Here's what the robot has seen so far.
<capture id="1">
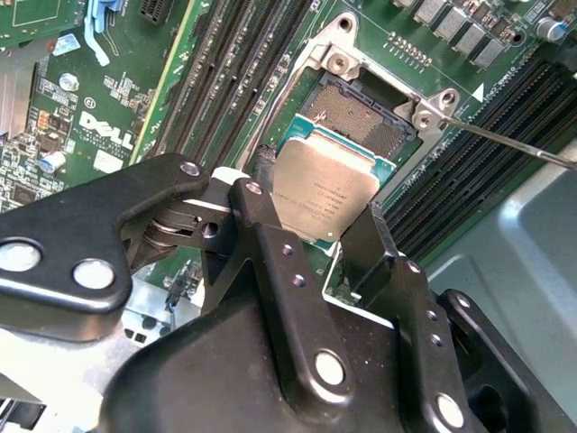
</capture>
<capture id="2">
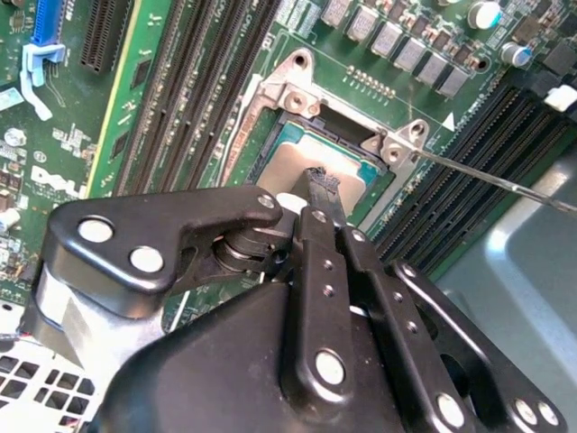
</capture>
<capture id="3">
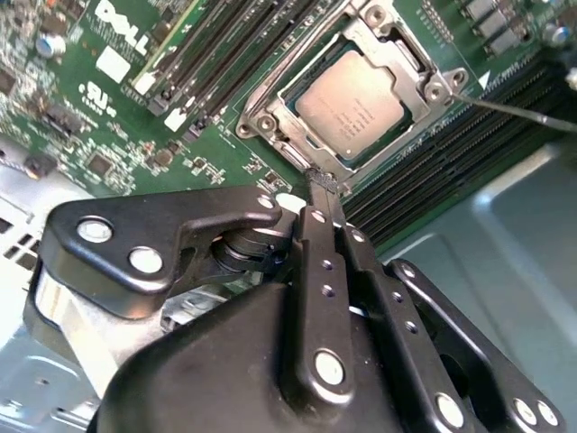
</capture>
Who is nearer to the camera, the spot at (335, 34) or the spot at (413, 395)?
the spot at (413, 395)
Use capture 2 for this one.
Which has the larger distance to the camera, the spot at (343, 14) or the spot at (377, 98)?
the spot at (377, 98)
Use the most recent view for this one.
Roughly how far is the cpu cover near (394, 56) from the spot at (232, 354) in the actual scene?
15 centimetres
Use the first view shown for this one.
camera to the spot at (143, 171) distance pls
9 centimetres
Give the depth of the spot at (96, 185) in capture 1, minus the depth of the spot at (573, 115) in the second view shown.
-5 centimetres
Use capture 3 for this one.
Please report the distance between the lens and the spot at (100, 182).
21 centimetres
